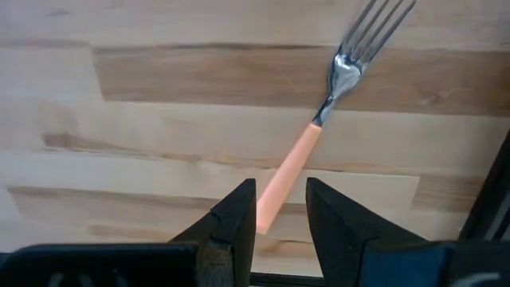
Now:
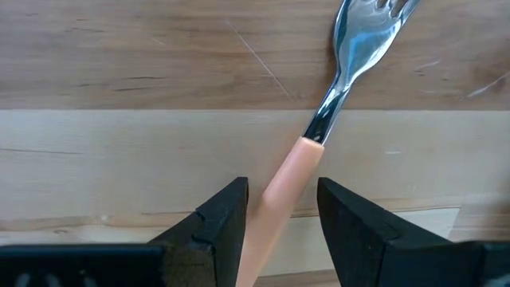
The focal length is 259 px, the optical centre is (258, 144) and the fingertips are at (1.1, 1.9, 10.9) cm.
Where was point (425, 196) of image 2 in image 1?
[393, 165]
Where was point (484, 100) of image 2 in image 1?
[426, 108]
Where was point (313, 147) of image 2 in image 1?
[316, 128]
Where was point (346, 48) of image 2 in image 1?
[335, 79]
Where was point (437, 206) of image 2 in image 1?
[404, 172]
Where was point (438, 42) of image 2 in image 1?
[392, 75]
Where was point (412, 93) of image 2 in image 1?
[378, 102]
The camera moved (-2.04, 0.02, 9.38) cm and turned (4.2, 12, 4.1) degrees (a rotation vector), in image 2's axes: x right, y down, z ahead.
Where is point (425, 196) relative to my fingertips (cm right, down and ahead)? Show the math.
In image 1: (393, 165)
Lens distortion: small
Corrected for the turn = (393, 165) rotated by (-4.2, -12, -4.1) degrees = (332, 175)
Parallax in x = 332 - 425 = -93 px
Pixels from centre = 332 - 258 = 74 px
Depth = (focal length * move right - pixels from centre * move ahead) / parallax = (259 * (-2.04) - 74 * 9.38) / (-93) = (-528.36 - 694.12) / (-93) = -1222.48 / (-93) = 13.1 cm
Right of the camera = (x - centre x) * depth / focal length = (425 - 258) * 13.1 / 259 = 8.4 cm
Down from the camera = (y - centre y) * depth / focal length = (196 - 144) * 13.1 / 259 = 2.6 cm
From the fingertips = (right, down, depth) - fingertips = (8.4, 2.6, 13.1) - (1.1, 1.9, 10.9) = (7.3, 0.7, 2.2) cm
Is that point where the fingertips would close? no
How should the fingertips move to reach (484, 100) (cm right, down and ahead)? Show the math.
In image 1: (426, 108)
Lens distortion: small
Corrected for the turn = (426, 108) rotated by (-4.2, -12, -4.1) degrees = (354, 121)
Parallax in x = 354 - 484 = -130 px
Pixels from centre = 354 - 258 = 96 px
Depth = (focal length * move right - pixels from centre * move ahead) / parallax = (259 * (-2.04) - 96 * 9.38) / (-130) = (-528.36 - 900.48) / (-130) = -1428.84 / (-130) = 11.0 cm
Right of the camera = (x - centre x) * depth / focal length = (484 - 258) * 11.0 / 259 = 9.6 cm
Down from the camera = (y - centre y) * depth / focal length = (100 - 144) * 11.0 / 259 = -1.9 cm
From the fingertips = (right, down, depth) - fingertips = (9.6, -1.9, 11.0) - (1.1, 1.9, 10.9) = (8.5, -3.8, 0.1) cm
Is that point where the fingertips would close? no
